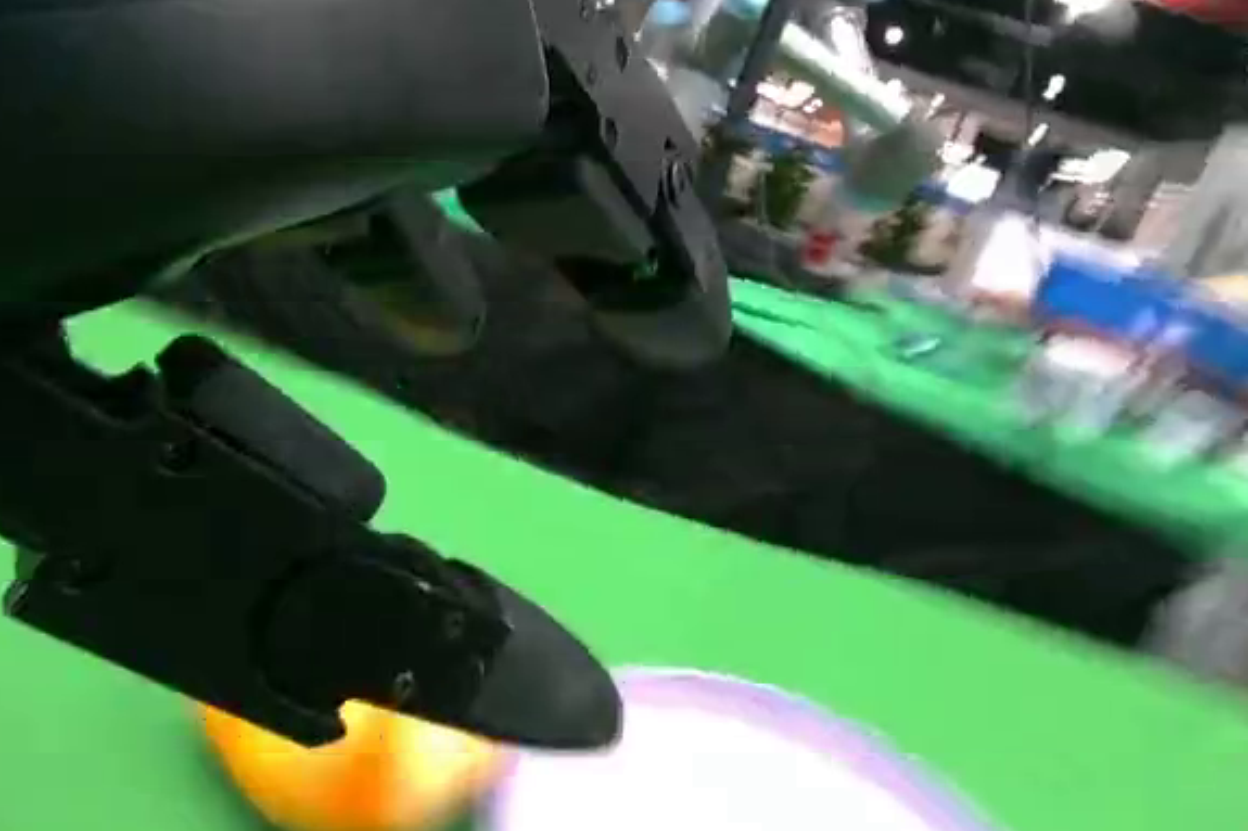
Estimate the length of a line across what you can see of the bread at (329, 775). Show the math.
Physical size ~ 8.5 cm
Edge pixels: (228, 775), (495, 775)
Apparent size = 495 - 228 = 267 px
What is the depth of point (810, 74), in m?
1.470
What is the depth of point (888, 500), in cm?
94.9
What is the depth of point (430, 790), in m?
0.253
